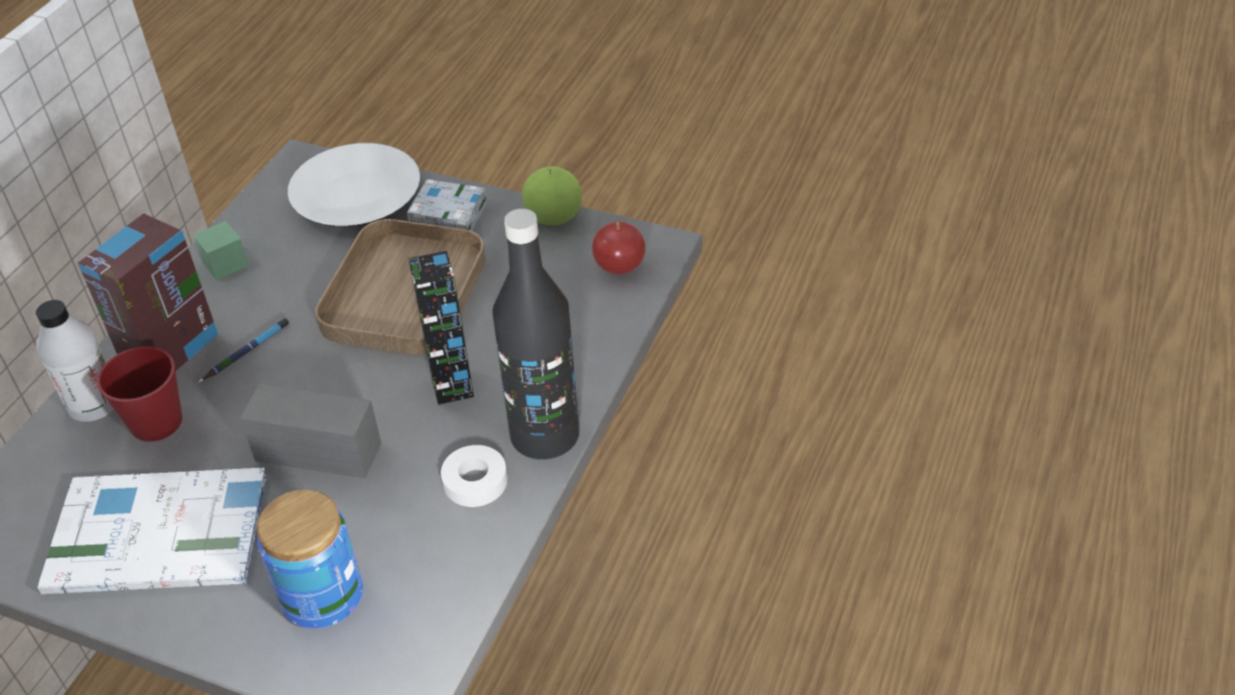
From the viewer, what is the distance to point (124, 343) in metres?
1.50

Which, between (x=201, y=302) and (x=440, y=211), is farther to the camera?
(x=440, y=211)

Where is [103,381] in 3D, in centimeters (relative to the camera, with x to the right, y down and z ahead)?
(-55.1, 3.7, 143.1)

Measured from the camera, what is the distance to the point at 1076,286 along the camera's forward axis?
258.2cm

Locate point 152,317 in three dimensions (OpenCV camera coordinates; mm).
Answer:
(-513, -34, 1474)

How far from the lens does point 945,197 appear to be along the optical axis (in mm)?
2785

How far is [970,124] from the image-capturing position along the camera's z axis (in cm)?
296.1

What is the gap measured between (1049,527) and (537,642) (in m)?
0.85

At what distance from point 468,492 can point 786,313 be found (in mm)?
1296

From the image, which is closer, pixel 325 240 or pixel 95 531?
pixel 95 531

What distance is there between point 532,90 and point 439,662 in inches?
81.25

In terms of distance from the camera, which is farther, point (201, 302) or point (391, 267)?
point (391, 267)

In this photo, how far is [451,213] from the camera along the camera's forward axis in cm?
167.8

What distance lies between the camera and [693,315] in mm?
2564

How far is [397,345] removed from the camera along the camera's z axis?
1538 mm

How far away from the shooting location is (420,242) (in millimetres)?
1679

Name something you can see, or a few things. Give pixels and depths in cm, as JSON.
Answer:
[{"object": "cube", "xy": [221, 250], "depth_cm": 162.6}, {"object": "jar", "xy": [309, 558], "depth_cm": 121.0}]

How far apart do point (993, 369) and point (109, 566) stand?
1.63 metres
